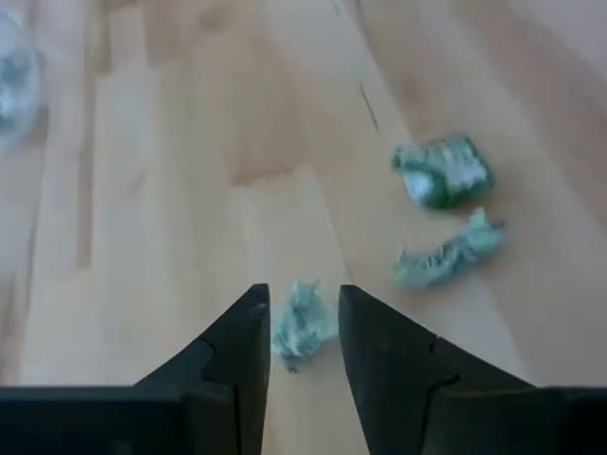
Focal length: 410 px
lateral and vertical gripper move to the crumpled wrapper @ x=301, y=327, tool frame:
Right by 0.2 cm and down by 2.7 cm.
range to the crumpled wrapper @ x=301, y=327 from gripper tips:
4.0 cm.
